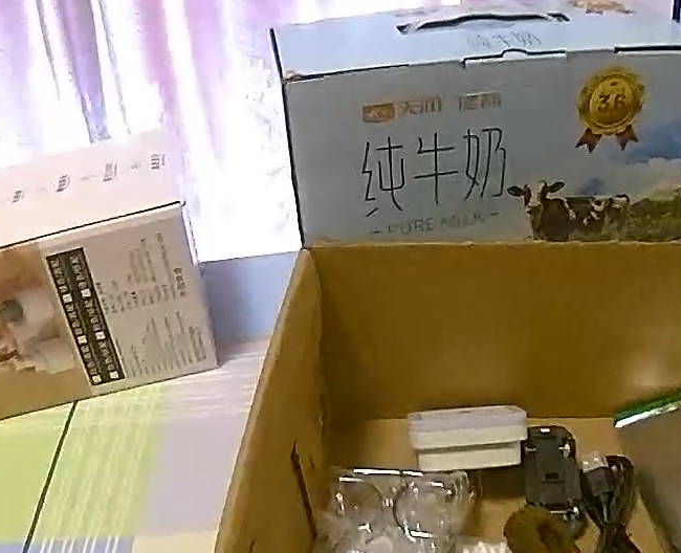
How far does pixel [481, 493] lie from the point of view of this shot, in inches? 16.4 in
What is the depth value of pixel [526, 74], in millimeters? 443 mm
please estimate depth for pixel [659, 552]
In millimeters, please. 366 mm
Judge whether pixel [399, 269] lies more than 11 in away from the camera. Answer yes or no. Yes
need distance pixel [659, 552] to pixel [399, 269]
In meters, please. 0.204 m
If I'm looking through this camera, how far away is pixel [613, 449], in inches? 16.9 in
